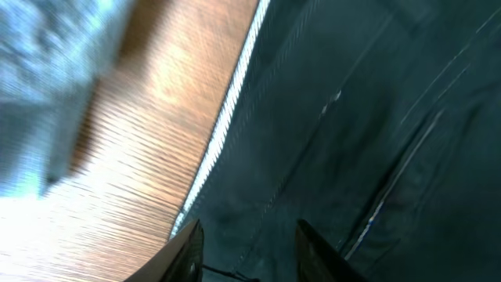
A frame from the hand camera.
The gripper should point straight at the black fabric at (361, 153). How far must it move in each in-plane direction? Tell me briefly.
You'd go 6.4 centimeters to the right and 0.2 centimeters up.
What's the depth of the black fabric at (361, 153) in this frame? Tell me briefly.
Around 14.5 centimeters.
